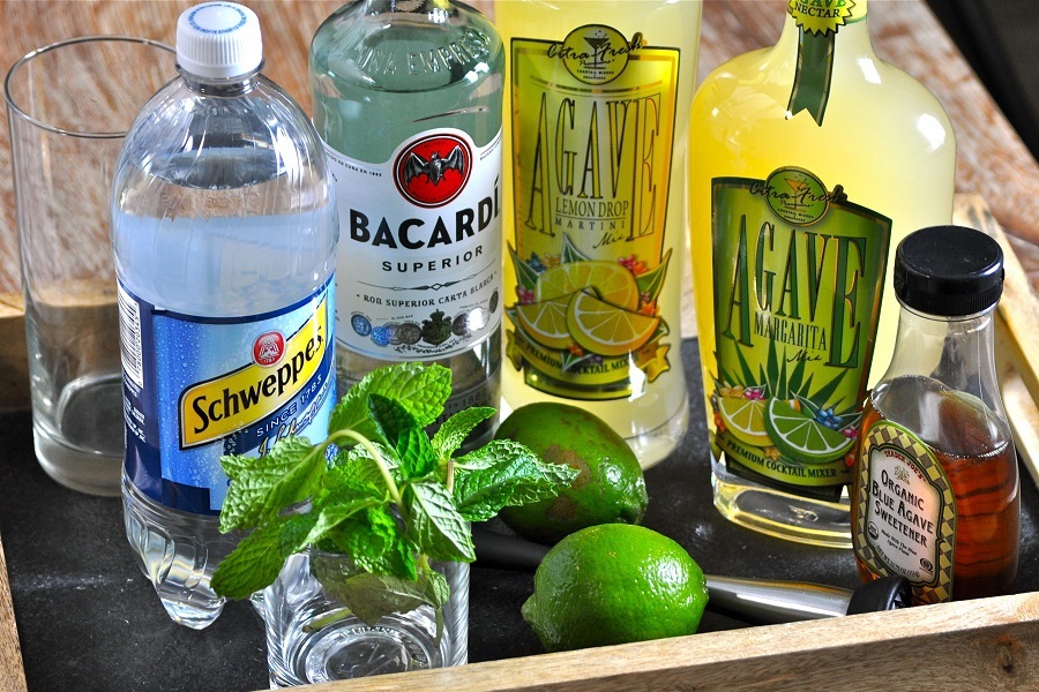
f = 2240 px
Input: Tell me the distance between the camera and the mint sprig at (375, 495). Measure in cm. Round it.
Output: 84
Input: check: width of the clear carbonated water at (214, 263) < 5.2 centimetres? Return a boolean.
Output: false
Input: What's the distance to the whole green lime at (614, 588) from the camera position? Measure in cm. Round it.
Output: 88
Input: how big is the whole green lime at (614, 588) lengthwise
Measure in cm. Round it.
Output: 7
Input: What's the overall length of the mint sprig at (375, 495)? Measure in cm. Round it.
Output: 13
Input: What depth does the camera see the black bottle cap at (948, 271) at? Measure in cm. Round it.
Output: 87
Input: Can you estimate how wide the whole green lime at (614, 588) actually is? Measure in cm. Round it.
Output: 5
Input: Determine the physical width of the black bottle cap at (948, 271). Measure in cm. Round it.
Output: 4
